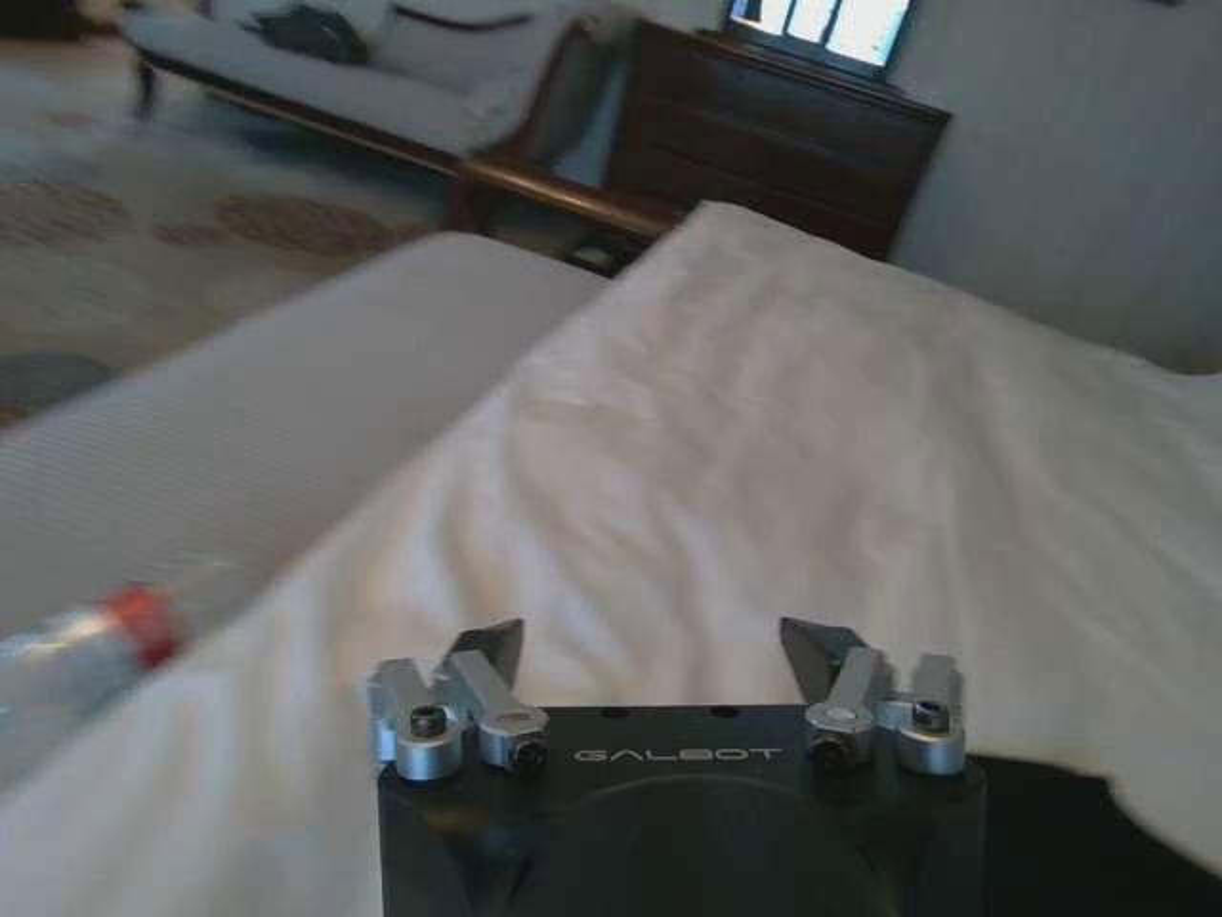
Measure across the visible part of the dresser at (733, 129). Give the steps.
Real size: about 106.7 cm
Endpoints: (625, 102), (921, 177)
Size in pixels = sqrt((921 - 625)^2 + (177 - 102)^2) = 305 px
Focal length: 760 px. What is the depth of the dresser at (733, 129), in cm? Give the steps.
Depth = focal length * real size / size in pixels = 760 * 106.7 / 305 = 265.9 cm
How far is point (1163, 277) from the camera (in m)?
2.867
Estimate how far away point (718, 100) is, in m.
2.610
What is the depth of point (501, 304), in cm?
123.7
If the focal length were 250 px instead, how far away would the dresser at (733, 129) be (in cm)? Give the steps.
Depth = focal length * real size / size in pixels = 250 * 106.7 / 305 = 87.5 cm
